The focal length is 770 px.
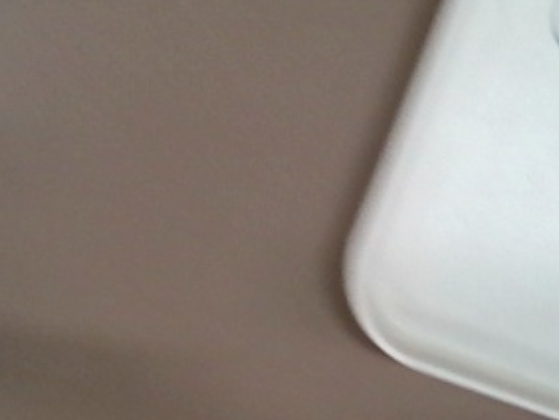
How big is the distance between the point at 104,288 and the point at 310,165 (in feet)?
0.28

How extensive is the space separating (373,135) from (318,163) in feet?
0.07

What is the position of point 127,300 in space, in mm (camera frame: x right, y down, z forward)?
(-54, 32, 267)

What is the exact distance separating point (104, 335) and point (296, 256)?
0.241 feet

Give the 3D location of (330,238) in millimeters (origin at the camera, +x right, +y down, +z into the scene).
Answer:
(17, 10, 272)

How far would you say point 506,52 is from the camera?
270 millimetres

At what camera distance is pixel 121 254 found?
266 mm

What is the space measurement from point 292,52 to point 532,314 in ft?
0.41

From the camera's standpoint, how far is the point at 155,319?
269mm

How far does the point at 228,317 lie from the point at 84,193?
6.7cm

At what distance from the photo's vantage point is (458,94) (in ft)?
0.88

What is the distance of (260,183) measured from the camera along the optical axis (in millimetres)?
269

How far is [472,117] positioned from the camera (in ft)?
0.89

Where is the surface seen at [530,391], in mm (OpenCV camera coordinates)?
(91, 66, 281)

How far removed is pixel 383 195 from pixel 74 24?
120mm

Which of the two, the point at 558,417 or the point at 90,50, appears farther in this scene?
the point at 558,417

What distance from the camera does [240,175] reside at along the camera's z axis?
10.55 inches

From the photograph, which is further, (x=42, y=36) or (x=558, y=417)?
(x=558, y=417)

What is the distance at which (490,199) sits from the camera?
0.895 ft

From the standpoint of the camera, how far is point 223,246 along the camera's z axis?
269 millimetres
